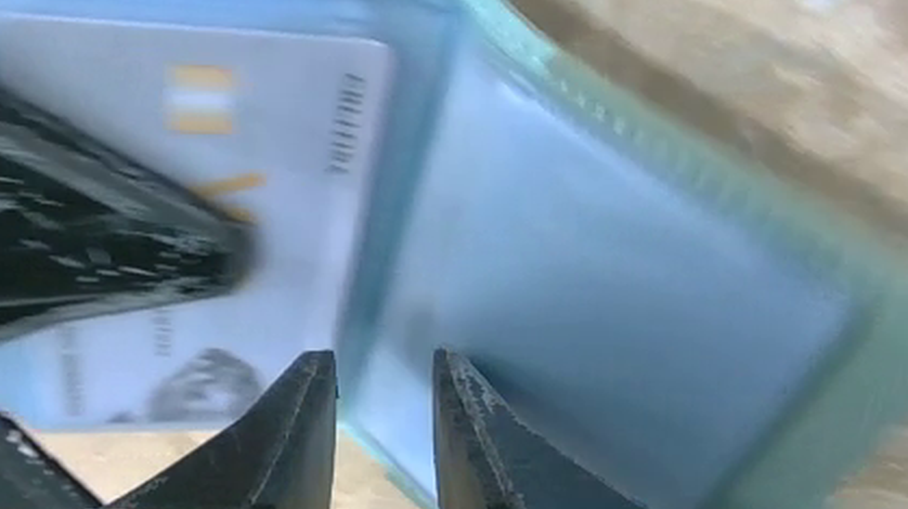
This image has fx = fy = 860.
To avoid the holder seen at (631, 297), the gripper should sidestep left.
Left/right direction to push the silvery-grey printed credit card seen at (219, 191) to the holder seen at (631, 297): right.
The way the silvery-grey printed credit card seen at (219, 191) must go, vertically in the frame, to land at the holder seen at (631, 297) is down.
